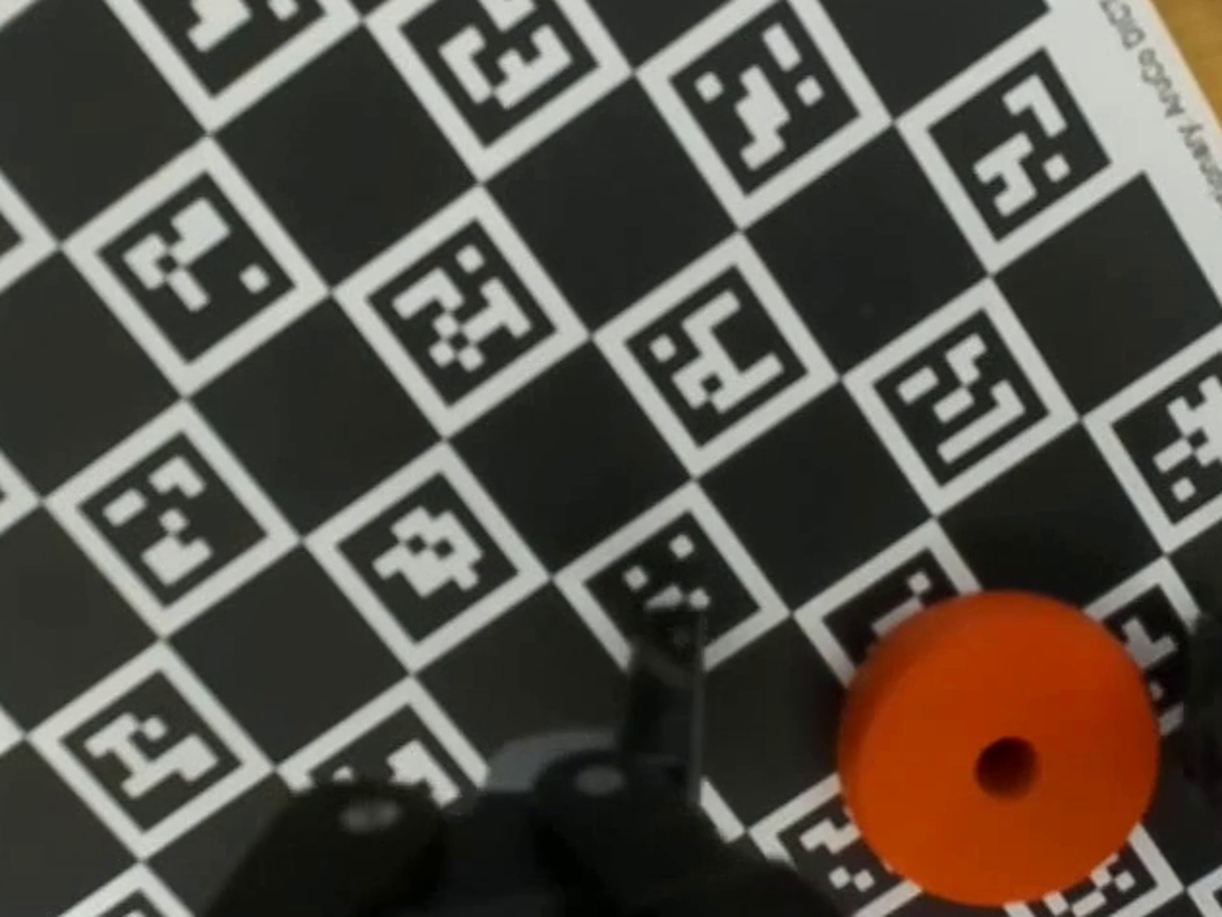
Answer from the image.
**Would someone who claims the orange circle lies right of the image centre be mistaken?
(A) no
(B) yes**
(A) no

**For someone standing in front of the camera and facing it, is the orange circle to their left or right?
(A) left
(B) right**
(A) left

